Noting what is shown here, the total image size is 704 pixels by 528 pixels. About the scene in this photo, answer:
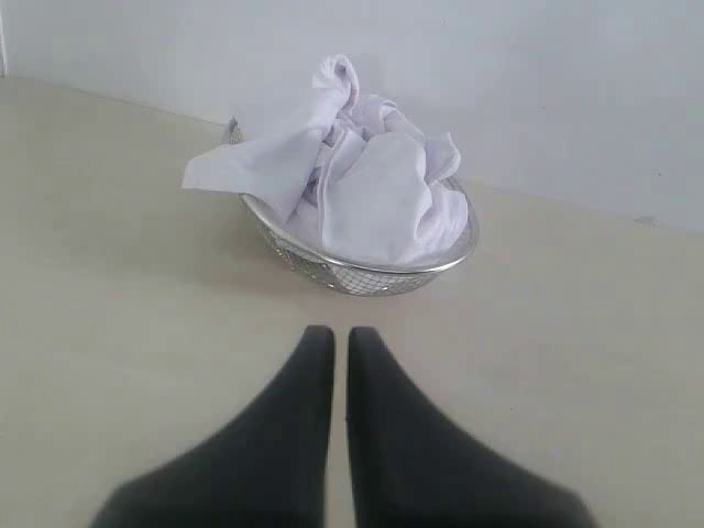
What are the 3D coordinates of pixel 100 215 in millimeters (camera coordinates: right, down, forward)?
(-216, -21, 473)

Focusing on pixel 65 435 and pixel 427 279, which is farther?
pixel 427 279

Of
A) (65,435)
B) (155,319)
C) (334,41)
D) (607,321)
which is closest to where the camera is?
(65,435)

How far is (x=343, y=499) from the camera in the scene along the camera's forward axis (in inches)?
11.46

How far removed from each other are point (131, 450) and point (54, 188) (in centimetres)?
29.4

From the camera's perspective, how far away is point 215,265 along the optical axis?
17.51 inches

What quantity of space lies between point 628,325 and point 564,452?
0.177 m

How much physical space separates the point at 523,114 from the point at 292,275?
0.357 metres

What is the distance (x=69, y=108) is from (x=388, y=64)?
0.376 metres

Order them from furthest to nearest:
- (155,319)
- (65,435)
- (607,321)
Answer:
(607,321)
(155,319)
(65,435)

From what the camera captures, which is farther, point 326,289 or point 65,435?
point 326,289

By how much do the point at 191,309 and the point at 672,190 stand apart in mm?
587

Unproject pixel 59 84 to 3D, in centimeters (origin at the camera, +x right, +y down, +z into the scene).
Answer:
(-36.3, -19.4, 68.4)

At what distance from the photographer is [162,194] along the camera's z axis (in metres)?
0.522

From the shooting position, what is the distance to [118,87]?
26.65 inches

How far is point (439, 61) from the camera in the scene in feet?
2.008

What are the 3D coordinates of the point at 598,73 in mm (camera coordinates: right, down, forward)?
(274, -184, 603)

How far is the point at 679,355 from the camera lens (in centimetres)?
46.3

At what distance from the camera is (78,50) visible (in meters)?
0.655

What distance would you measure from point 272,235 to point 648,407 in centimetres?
30.9

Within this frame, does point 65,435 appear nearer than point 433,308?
Yes

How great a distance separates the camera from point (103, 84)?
2.218 ft

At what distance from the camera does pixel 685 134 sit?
62.8cm
